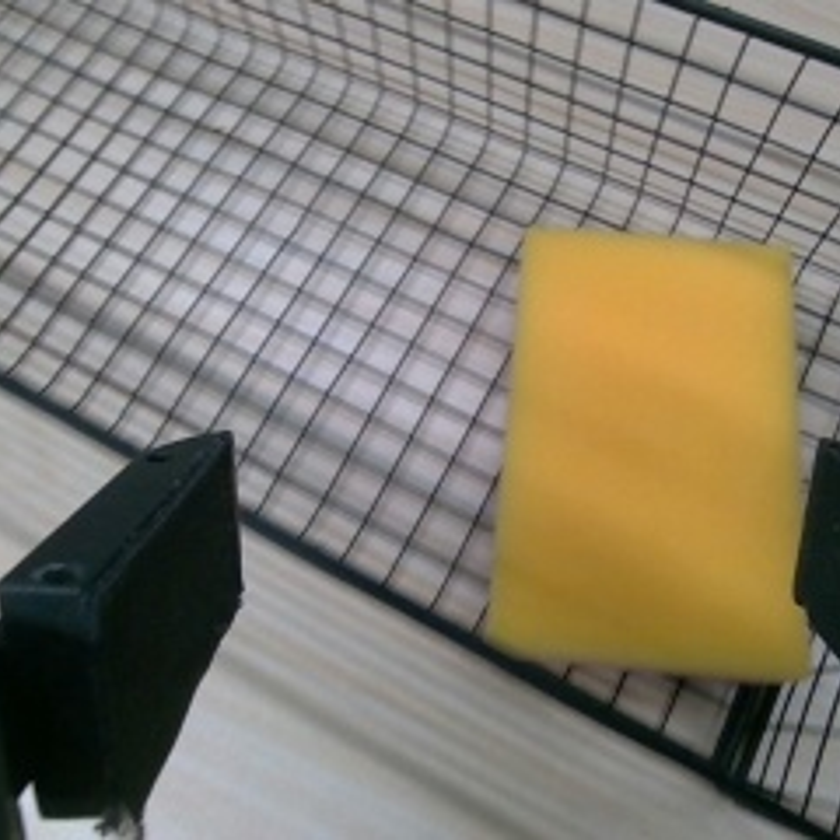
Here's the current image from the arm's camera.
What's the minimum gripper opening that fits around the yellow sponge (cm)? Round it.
7 cm.
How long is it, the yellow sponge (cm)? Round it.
11 cm.
